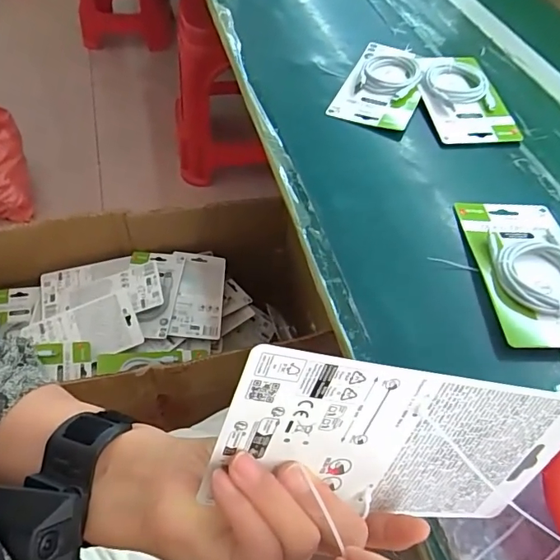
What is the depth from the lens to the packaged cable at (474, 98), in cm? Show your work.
Opposite edges: (420, 58), (522, 140)
True span across the line of sight ~ 16.8 cm
Span in pixels = sqrt((522 - 420)**2 + (140 - 58)**2) = 131 px
Focal length ~ 480 px
Distance = focal length * true span / span in pixels = 480 * 16.8 / 131 = 61.6 cm
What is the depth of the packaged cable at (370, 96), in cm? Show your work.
Opposite edges: (346, 79), (420, 99)
True span across the line of sight ~ 10.0 cm
Span in pixels = sqrt((420 - 346)**2 + (99 - 79)**2) = 77 px
Distance = focal length * true span / span in pixels = 480 * 10.0 / 77 = 62.3 cm
